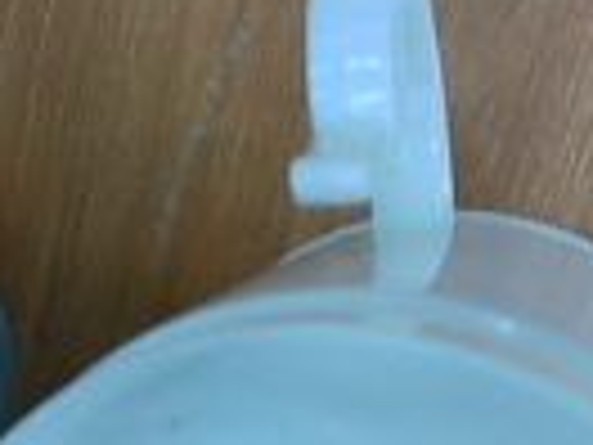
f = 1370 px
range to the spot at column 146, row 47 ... 0.214m
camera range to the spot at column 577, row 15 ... 0.224m
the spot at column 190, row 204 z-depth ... 0.223m
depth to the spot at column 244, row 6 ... 0.215m
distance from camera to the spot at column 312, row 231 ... 0.228m
